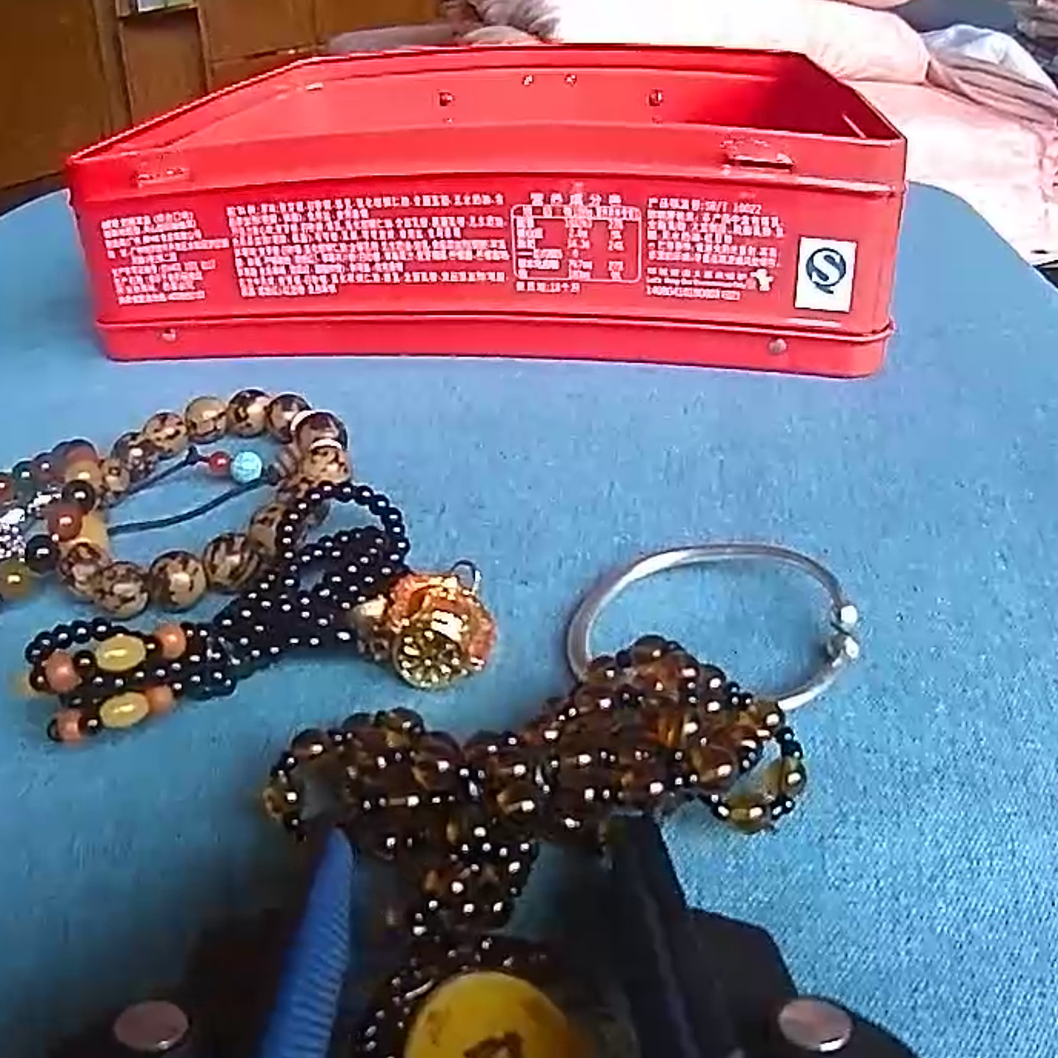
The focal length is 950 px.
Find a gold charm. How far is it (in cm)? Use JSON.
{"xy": [431, 631], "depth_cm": 15.4}
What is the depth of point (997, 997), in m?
0.104
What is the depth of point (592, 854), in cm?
11.9
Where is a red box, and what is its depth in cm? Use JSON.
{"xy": [474, 200], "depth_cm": 23.1}
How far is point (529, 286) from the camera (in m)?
0.245
